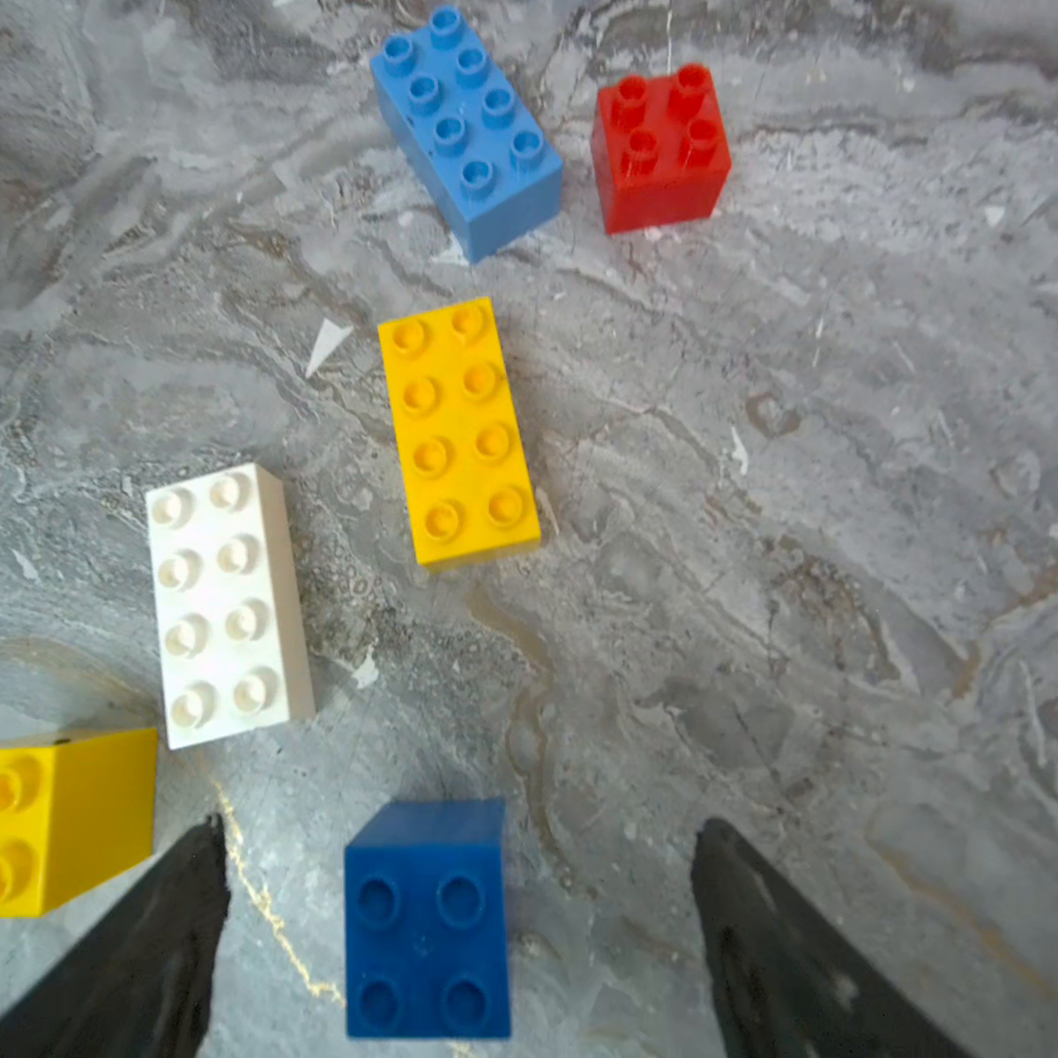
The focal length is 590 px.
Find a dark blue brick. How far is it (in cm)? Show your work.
Position in the image: (422, 861)
Opposite edges: (346, 922), (505, 919)
Size in pixels = √((505 - 346)² + (922 - 919)²) = 159 px
Real size ≈ 3.1 cm
Distance from the camera = focal length × real size / size in pixels = 590 × 3.1 / 159 = 11.5 cm
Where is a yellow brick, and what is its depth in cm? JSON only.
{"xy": [34, 813], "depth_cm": 13.1}
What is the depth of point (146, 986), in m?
0.073
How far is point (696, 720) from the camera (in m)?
0.154
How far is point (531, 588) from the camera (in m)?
0.166
